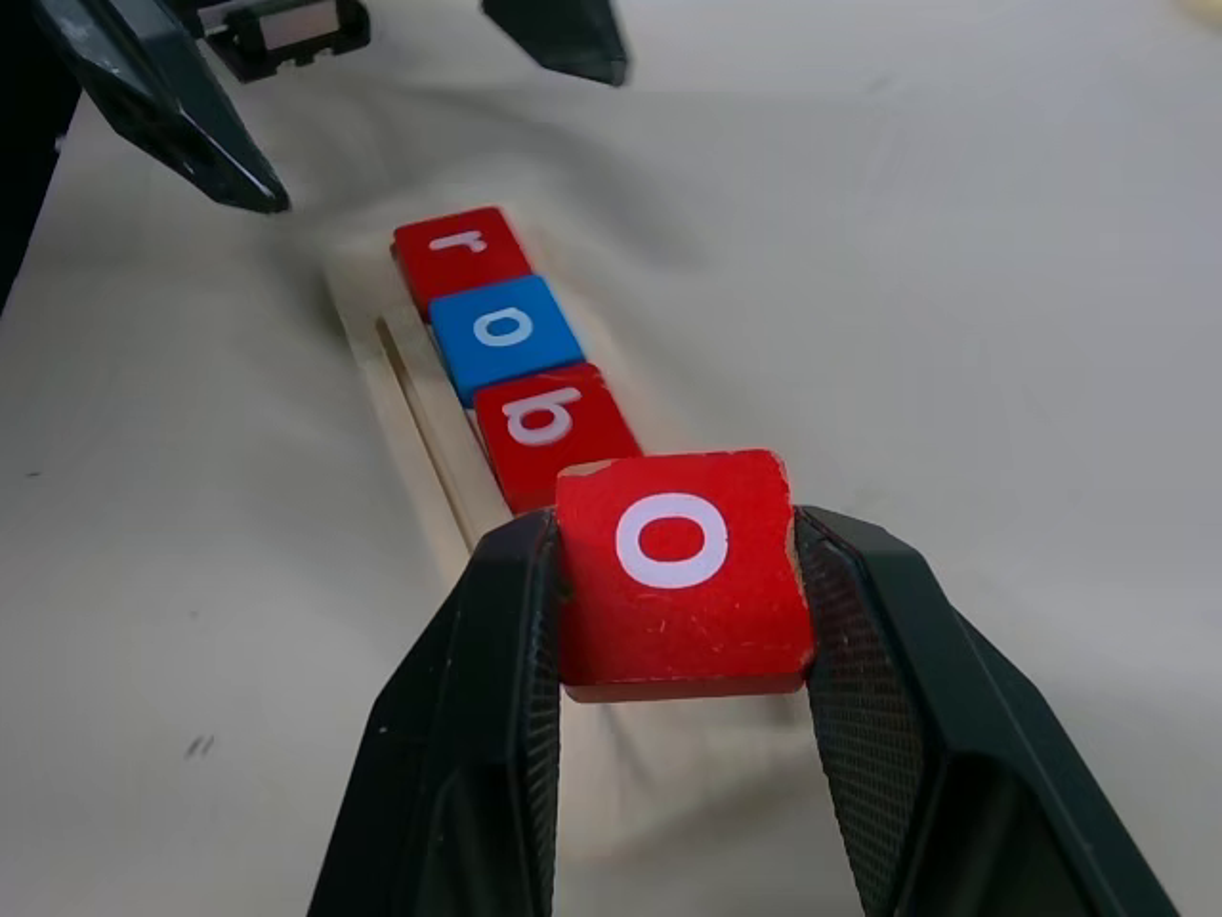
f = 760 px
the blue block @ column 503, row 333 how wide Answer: 3.0 cm.
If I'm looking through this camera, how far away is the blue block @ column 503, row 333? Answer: 17.8 cm.
